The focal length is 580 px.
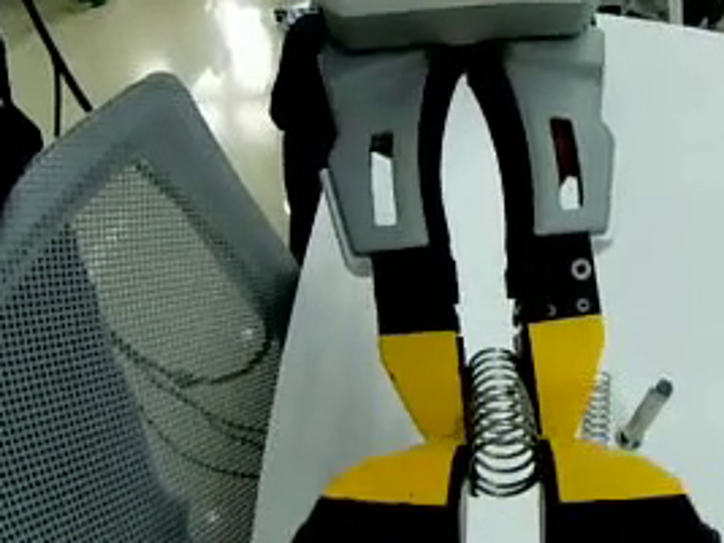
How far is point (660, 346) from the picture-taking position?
340 mm

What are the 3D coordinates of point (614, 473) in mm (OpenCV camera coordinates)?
(43, 38, 92)

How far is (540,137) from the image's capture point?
148 millimetres

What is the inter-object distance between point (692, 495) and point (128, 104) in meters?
0.38

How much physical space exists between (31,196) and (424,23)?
21.0 cm

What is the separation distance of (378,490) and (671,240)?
15.60 inches

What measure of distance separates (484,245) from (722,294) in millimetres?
185

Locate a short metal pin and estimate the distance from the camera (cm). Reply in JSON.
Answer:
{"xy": [644, 408], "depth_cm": 26.7}

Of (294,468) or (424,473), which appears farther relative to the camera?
(294,468)

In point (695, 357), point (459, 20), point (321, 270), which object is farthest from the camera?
point (321, 270)

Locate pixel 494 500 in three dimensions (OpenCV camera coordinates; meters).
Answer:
(0.063, 0.124, 0.282)

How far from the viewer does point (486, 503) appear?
0.28 meters

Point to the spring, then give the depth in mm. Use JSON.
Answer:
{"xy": [497, 424], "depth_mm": 133}

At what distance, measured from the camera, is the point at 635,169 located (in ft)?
1.53

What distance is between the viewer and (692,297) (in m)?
0.36

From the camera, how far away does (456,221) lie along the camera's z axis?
1.409 feet

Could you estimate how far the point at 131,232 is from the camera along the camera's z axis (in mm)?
302

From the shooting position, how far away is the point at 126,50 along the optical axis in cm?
232.7

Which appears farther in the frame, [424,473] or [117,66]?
[117,66]
